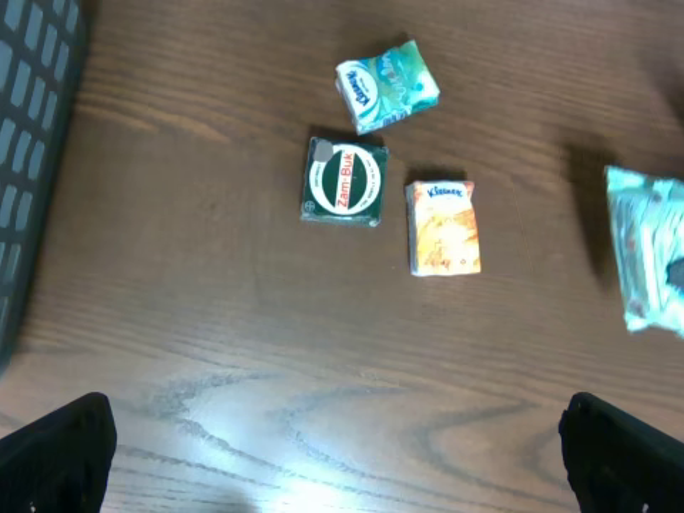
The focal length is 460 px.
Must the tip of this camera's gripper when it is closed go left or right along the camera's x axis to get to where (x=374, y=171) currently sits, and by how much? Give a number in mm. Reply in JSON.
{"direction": "right", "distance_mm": 27}

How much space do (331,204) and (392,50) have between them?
13.1 centimetres

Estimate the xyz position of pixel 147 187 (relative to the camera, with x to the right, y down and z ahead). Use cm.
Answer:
(-15.6, -5.5, 36.7)

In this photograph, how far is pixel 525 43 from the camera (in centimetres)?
41.2

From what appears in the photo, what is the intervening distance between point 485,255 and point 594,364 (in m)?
0.134

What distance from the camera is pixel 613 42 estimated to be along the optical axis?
1.383 ft

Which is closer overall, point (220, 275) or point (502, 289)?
point (220, 275)

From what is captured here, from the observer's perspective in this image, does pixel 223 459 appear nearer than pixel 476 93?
Yes

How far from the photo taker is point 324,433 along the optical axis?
1.213 ft

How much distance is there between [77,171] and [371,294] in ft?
0.835

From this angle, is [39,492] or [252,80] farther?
[252,80]

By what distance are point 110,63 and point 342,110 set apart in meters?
0.193

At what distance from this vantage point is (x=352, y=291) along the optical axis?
0.380 meters

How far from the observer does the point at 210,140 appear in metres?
0.375

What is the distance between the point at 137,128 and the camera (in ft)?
1.212

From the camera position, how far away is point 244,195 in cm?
37.5

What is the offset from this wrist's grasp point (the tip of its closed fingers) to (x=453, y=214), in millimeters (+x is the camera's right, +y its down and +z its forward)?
(89, -66, 265)

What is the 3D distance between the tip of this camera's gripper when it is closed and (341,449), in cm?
30.1

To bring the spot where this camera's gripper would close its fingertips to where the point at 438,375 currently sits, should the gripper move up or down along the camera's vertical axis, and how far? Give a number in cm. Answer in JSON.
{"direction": "down", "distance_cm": 6.4}

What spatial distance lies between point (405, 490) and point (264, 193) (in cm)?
26.7

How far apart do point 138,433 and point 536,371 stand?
32.7cm

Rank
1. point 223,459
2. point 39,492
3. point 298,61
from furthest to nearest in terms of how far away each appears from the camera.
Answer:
1. point 298,61
2. point 223,459
3. point 39,492

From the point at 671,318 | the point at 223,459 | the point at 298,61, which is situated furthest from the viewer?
the point at 298,61

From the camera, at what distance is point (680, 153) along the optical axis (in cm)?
42.1

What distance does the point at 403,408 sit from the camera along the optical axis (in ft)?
1.240

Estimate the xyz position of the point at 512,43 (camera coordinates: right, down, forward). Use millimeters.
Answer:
(151, -189, 411)

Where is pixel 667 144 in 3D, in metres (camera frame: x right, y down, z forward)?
(0.295, -0.101, 0.420)
